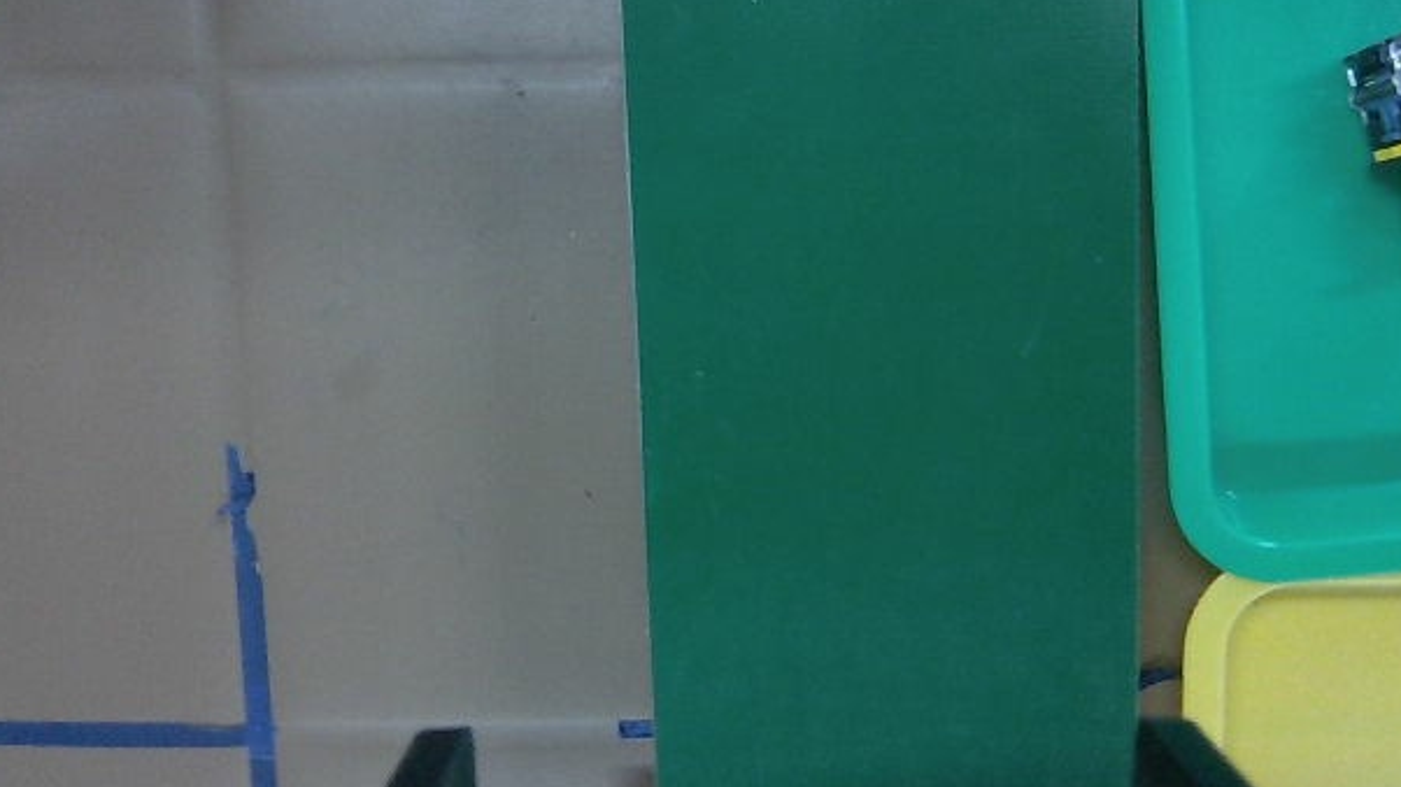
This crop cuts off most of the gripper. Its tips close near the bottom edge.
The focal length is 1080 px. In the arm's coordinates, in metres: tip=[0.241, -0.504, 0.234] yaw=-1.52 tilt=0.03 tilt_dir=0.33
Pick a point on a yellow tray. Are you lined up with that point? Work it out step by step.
Yellow tray: pixel (1323, 683)
Where the gripper would land: (766, 520)
Offset right in the picture ≈ 0.207 m
Offset up in the picture ≈ -0.078 m
Picture right, in the arm's axes = (cos(yaw), sin(yaw)) = (cos(-1.52), sin(-1.52)) = (0.051, -0.999)
Picture up, in the arm's axes = (-sin(yaw), cos(yaw)) = (0.999, 0.051)
Move = offset right · picture right + offset up · picture up = 0.207 · (0.051, -0.999) + (-0.078) · (0.999, 0.051) = (-0.067, -0.211) m
New position = tip + move = (0.241, -0.504) + (-0.067, -0.211) = (0.174, -0.715) m
Length of the move = √((-0.067)² + (-0.211)²) = 0.221 m
Lined up (within 0.02 m)? 0.221 ≥ 0.02, so no
